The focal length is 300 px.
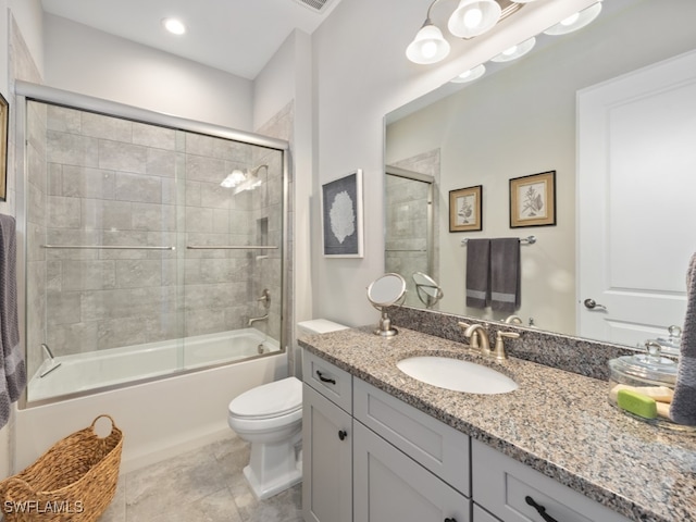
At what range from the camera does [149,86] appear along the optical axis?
2543mm

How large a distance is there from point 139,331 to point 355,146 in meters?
2.23

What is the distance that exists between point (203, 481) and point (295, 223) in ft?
5.55

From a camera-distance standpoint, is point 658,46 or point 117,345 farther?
point 117,345

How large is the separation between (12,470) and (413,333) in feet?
6.86

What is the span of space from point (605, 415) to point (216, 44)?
324 cm

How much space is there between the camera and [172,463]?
1.80 metres

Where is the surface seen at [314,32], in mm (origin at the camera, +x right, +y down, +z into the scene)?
(-255, -1760, 2318)

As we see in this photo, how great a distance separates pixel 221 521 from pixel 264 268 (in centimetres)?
169

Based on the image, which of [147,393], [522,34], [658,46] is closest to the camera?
[658,46]

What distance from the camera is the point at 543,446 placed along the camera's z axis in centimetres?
58

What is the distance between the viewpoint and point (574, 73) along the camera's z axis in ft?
3.20

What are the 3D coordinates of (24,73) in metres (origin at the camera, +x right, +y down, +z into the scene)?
(-1.82, -1.06, 1.70)

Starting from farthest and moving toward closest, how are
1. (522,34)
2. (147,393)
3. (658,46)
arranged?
(147,393) → (522,34) → (658,46)

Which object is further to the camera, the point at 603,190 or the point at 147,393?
the point at 147,393

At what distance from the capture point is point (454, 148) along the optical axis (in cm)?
134

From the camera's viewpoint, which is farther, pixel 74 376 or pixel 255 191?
pixel 255 191

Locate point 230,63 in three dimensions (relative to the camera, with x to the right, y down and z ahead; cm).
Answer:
(-108, -180, 275)

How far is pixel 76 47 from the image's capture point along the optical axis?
2.27m

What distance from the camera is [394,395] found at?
2.84 feet

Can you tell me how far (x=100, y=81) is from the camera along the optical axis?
2.35 meters

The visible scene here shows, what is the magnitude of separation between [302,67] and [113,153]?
5.30ft

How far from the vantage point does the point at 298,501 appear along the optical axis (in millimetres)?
1533
